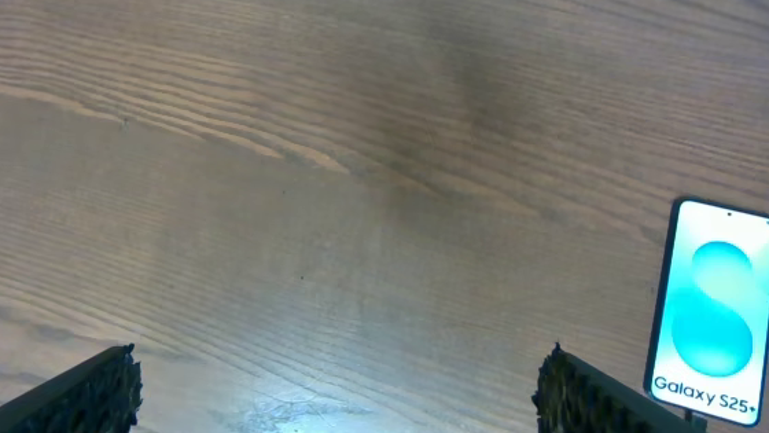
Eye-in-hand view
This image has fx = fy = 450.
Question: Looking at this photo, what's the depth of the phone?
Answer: 33.0 centimetres.

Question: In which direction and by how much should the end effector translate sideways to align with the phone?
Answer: 27.8 centimetres to the right.

